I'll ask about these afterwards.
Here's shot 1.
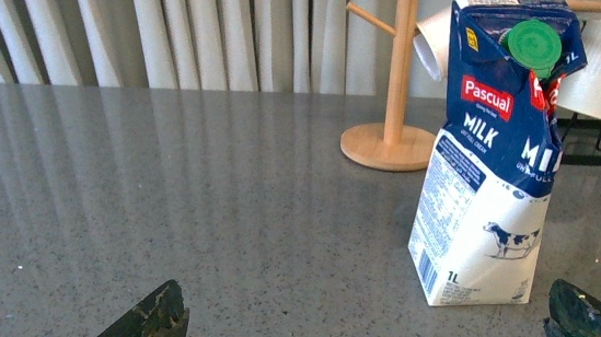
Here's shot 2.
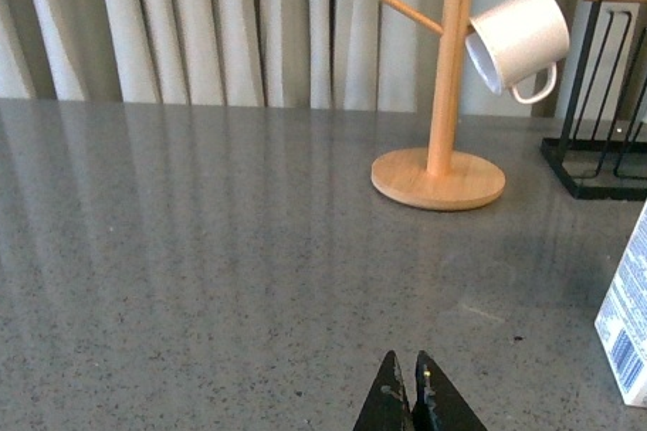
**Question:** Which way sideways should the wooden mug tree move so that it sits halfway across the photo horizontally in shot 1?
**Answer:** Left.

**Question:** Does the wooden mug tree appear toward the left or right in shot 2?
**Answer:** Right.

